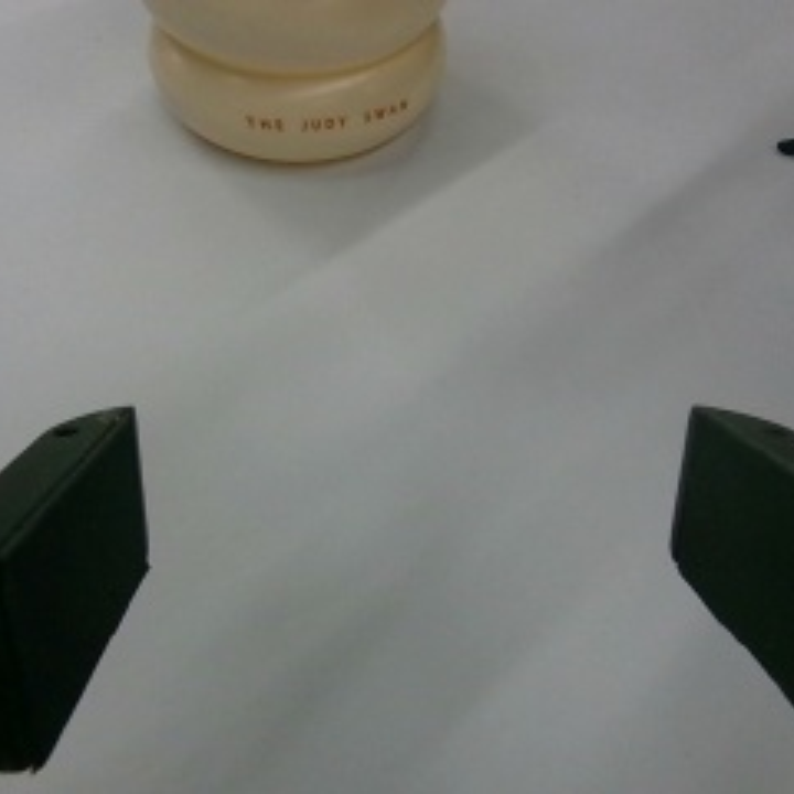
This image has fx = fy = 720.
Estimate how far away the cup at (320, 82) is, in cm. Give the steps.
True size ≈ 9.3 cm
Opposite edges: (157, 82), (438, 82)
Size in the image = 438 - 157 = 281 px
Distance = focal length · true size / size in the image = 720 · 9.3 / 281 = 23.8 cm
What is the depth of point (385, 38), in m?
0.210
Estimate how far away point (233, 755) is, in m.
0.144
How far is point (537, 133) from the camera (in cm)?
26.0
